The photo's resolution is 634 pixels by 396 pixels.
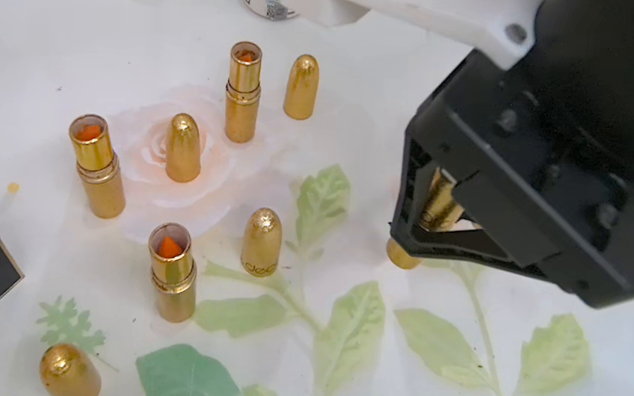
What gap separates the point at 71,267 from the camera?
0.24 meters

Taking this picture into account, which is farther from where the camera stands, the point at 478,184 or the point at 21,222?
the point at 21,222

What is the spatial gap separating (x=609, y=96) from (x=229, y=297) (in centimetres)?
18.2

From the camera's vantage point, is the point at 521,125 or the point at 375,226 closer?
the point at 521,125

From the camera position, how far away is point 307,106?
312 mm

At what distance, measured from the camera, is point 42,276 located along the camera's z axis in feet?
0.78

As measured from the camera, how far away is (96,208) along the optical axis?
0.831ft

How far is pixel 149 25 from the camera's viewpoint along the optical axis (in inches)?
13.49

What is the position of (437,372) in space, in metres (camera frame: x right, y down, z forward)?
(0.056, 0.077, 0.250)

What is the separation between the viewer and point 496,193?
0.13m

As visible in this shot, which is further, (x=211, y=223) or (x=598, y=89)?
(x=211, y=223)

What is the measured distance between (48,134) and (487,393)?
267 mm

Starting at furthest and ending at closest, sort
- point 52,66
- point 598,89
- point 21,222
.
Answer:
point 52,66 → point 21,222 → point 598,89

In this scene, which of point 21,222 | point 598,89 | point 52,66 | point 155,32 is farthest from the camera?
point 155,32

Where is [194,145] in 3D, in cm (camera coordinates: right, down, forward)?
(-6.7, -2.7, 26.4)

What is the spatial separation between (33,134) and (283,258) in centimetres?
16.1

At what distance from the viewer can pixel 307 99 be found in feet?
1.01

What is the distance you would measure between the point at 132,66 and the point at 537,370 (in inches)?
11.23

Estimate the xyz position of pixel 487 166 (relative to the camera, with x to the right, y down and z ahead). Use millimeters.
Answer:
(42, -8, 130)

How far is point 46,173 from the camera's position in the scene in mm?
268

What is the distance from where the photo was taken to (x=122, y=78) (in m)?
0.31

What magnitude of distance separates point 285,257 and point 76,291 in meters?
0.10

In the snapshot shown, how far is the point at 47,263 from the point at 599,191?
23.4 cm
